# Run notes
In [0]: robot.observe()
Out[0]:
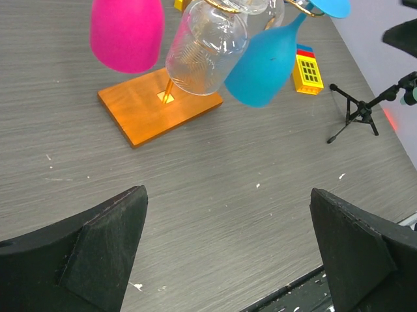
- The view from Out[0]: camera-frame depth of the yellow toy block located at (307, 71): 27.7 in
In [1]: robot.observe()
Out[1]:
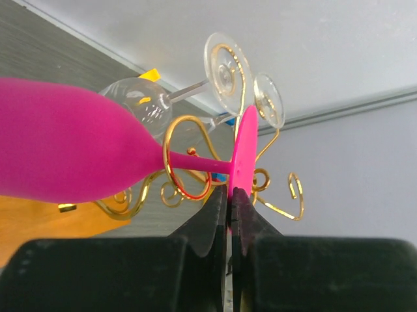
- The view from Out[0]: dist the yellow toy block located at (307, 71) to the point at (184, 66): 20.5 in
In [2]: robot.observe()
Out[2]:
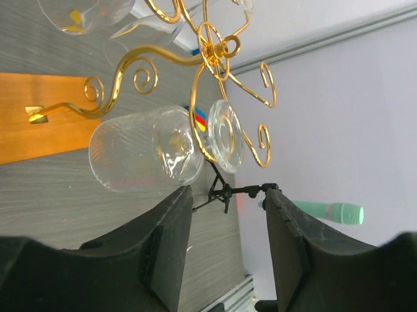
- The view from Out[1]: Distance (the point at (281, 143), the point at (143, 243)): 38.9 in
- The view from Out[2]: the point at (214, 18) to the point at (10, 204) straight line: 24.3 in
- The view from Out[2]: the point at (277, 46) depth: 35.5 in
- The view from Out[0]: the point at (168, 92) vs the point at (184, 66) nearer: The point at (184, 66)
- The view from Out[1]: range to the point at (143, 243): 1.4 in
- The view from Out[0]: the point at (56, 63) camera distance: 20.9 in
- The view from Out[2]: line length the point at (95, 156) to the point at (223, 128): 4.2 in
